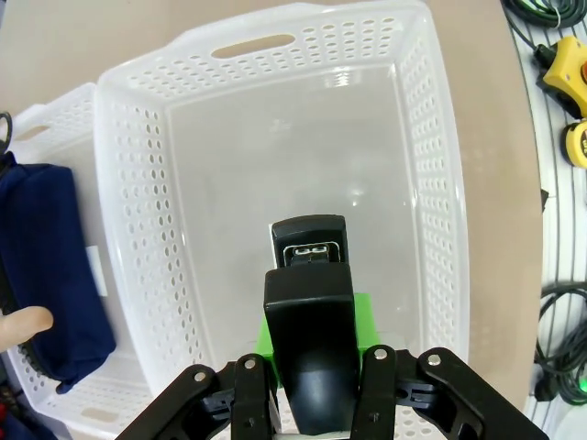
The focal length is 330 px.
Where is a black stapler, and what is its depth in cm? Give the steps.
Position in the image: (309, 303)
Edges: (268, 329), (355, 320)
Size in the image = √((355 - 268)² + (329 - 320)²) = 87 px
Actual size ≈ 2.6 cm
Depth = focal length · actual size / size in the image = 330 · 2.6 / 87 = 9.9 cm
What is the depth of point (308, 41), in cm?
18.5
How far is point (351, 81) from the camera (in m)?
0.227
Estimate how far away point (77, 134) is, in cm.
25.3
